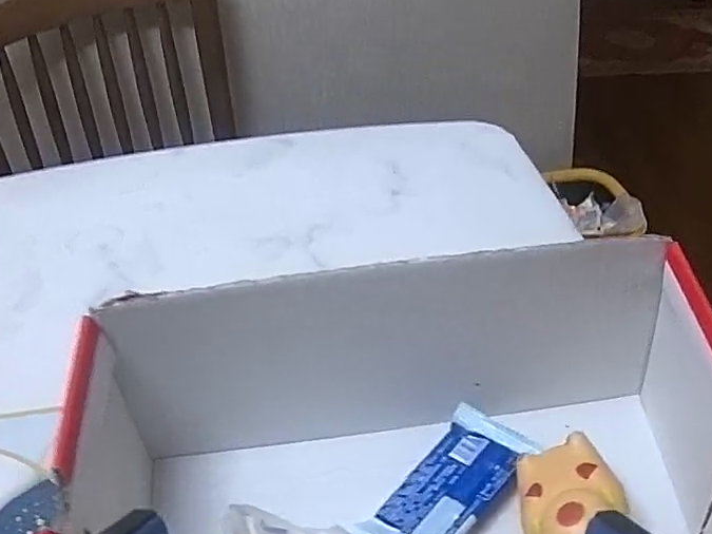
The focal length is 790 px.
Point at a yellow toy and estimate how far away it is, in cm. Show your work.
Pixel: (569, 487)
Edges: (523, 531), (622, 485)
Size in pixels = sqrt((622 - 523)^2 + (531 - 485)^2) = 109 px
Real size ≈ 4.8 cm
Depth = focal length * real size / size in pixels = 790 * 4.8 / 109 = 34.8 cm
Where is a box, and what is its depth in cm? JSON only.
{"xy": [293, 397], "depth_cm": 39.9}
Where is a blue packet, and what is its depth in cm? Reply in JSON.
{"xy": [463, 473], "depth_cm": 37.9}
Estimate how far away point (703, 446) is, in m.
0.33
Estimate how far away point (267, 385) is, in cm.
39.0
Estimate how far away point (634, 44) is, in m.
2.50
